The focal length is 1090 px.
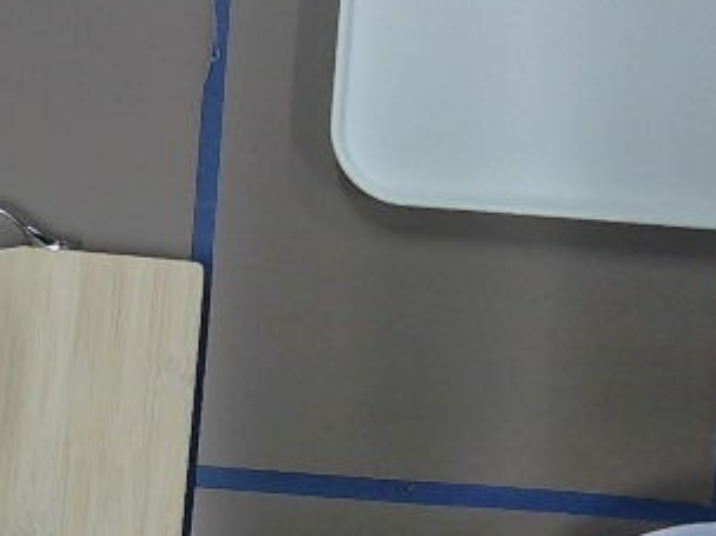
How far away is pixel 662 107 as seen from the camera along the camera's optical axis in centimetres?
51.5

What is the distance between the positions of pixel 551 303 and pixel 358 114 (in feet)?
0.396

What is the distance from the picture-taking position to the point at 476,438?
0.494 metres

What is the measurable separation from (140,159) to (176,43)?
5.5 cm

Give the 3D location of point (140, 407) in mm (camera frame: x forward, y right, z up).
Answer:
(459, -93, -60)

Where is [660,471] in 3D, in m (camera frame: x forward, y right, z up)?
(0.505, 0.134, -0.091)

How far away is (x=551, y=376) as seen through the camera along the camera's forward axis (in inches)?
19.73

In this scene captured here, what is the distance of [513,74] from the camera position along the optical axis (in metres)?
0.506

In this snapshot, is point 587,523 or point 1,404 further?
point 587,523

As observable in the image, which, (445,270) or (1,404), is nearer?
(1,404)

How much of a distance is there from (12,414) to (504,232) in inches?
9.10

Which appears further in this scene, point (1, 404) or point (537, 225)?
point (537, 225)

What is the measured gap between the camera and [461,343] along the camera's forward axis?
0.496 metres

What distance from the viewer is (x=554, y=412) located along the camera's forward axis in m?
0.500

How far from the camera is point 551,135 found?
507 mm

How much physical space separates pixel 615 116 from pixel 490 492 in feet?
0.580

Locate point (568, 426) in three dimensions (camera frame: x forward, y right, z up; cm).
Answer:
(50.0, 9.3, -7.1)

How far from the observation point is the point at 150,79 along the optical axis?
0.486 metres

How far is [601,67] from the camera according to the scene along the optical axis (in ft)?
1.681

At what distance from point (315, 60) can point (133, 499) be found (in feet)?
0.691
